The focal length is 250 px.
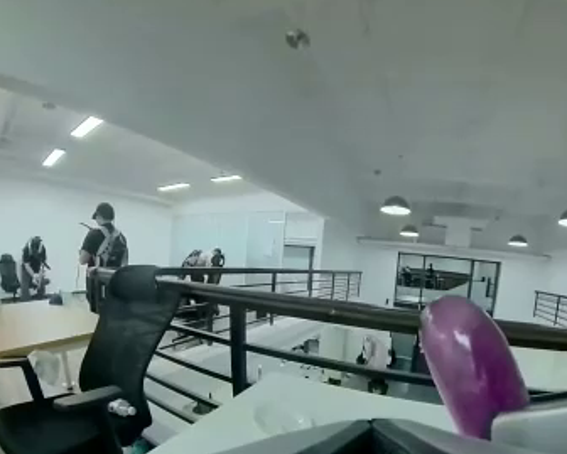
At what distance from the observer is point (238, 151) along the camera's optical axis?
3283 millimetres

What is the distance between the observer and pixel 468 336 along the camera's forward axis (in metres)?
0.09

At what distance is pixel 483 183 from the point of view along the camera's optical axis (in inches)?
164.06

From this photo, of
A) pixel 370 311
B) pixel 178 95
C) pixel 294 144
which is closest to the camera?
pixel 370 311

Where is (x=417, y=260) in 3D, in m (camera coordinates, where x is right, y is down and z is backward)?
(3.873, 0.859, -6.747)

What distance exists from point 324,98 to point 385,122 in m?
0.97

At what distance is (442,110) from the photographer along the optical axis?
10.153 ft

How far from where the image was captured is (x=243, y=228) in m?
6.27

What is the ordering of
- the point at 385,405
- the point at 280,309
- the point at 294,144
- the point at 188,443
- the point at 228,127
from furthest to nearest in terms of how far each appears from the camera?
the point at 294,144, the point at 228,127, the point at 280,309, the point at 385,405, the point at 188,443

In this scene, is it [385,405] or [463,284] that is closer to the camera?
[385,405]

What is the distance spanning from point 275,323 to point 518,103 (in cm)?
485.5

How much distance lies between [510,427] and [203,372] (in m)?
1.33

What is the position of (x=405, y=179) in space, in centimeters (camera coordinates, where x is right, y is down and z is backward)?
(245.4, -109.6, -501.9)

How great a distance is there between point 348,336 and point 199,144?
708.3 centimetres

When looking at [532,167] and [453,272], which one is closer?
[532,167]

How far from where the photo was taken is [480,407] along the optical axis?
7.1 centimetres

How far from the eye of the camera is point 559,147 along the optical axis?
250.6 cm

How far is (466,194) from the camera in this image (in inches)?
186.74

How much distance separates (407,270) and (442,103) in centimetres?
517.0

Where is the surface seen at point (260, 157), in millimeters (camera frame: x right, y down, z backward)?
(-314, -913, -3596)

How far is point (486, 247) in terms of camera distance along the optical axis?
18.840 feet

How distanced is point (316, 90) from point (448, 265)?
19.192 ft
